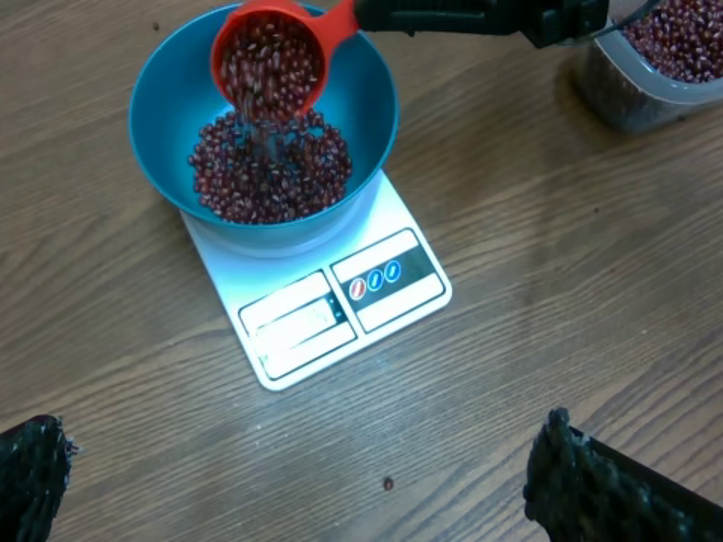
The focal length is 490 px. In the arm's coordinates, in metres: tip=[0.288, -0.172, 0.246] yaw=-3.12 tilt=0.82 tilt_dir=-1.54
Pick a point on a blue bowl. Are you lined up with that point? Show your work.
Blue bowl: pixel (178, 103)
Where the gripper would land if lowered vertically: (305, 454)
Offset right in the picture ≈ -0.093 m
Offset up in the picture ≈ 0.231 m
Picture right, in the arm's axes = (cos(yaw), sin(yaw)) = (cos(-3.12), sin(-3.12)) = (-1.000, -0.022)
Picture up, in the arm's axes = (-sin(yaw), cos(yaw)) = (0.022, -1.000)
Move = offset right * picture right + offset up * picture up = -0.093 * (-1.000, -0.022) + 0.231 * (0.022, -1.000) = (0.098, -0.229) m
New position = tip + move = (0.288, -0.172) + (0.098, -0.229) = (0.386, -0.401) m
Distance to move = sqrt(0.098^2 + (-0.229)^2) = 0.249 m
Lined up (within 0.02 m)? 0.249 >= 0.02, so no
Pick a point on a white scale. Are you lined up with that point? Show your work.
White scale: pixel (320, 295)
Where the gripper would land if lowered vertically: (305, 454)
Offset right in the picture ≈ 0.008 m
Offset up in the picture ≈ 0.106 m
Picture right, in the arm's axes = (cos(yaw), sin(yaw)) = (cos(-3.12), sin(-3.12)) = (-1.000, -0.022)
Picture up, in the arm's axes = (-sin(yaw), cos(yaw)) = (0.022, -1.000)
Move = offset right * picture right + offset up * picture up = 0.008 * (-1.000, -0.022) + 0.106 * (0.022, -1.000) = (-0.006, -0.106) m
New position = tip + move = (0.288, -0.172) + (-0.006, -0.106) = (0.282, -0.278) m
Distance to move = sqrt((-0.006)^2 + (-0.106)^2) = 0.106 m
Lined up (within 0.02 m)? 0.106 >= 0.02, so no
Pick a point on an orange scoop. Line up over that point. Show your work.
Orange scoop: pixel (332, 27)
Where the gripper would land if lowered vertically: (305, 454)
Offset right in the picture ≈ 0.011 m
Offset up in the picture ≈ 0.206 m
Picture right, in the arm's axes = (cos(yaw), sin(yaw)) = (cos(-3.12), sin(-3.12)) = (-1.000, -0.022)
Picture up, in the arm's axes = (-sin(yaw), cos(yaw)) = (0.022, -1.000)
Move = offset right * picture right + offset up * picture up = 0.011 * (-1.000, -0.022) + 0.206 * (0.022, -1.000) = (-0.006, -0.206) m
New position = tip + move = (0.288, -0.172) + (-0.006, -0.206) = (0.282, -0.378) m
Distance to move = sqrt((-0.006)^2 + (-0.206)^2) = 0.206 m
Lined up already (within 0.02 m)? 0.206 >= 0.02, so no
